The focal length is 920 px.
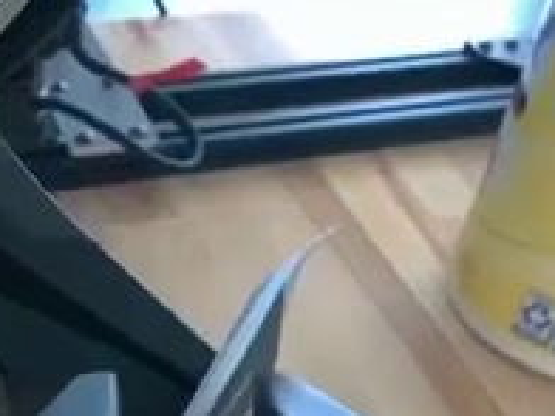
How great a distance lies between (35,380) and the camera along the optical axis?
13.2 cm

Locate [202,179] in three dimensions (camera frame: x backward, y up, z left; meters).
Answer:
(-0.514, 0.015, 0.044)

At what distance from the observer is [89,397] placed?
0.309ft

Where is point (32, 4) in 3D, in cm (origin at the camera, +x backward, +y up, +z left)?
(-20.6, 4.6, 5.6)

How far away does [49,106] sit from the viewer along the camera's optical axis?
46.4 centimetres

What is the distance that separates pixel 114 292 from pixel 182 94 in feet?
1.353

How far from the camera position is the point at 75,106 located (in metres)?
0.466

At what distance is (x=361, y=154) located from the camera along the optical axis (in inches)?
22.02

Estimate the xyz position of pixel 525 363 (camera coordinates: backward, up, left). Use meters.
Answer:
(-0.433, -0.071, -0.108)

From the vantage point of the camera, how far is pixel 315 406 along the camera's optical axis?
0.319 ft

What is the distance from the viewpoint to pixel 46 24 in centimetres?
21.0

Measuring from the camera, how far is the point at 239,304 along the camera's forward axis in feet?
1.440

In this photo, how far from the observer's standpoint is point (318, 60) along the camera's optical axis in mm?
598
